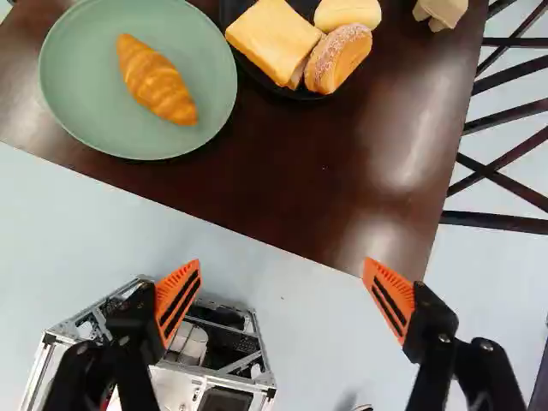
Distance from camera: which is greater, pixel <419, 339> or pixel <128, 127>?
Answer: Pixel <128, 127>.
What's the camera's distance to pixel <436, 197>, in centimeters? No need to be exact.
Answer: 41 cm.
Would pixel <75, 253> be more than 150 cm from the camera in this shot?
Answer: No.
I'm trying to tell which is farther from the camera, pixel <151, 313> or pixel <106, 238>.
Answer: Pixel <106, 238>.
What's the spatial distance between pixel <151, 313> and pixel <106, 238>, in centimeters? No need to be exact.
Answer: 99 cm.
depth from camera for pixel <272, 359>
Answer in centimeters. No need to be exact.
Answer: 105 cm.
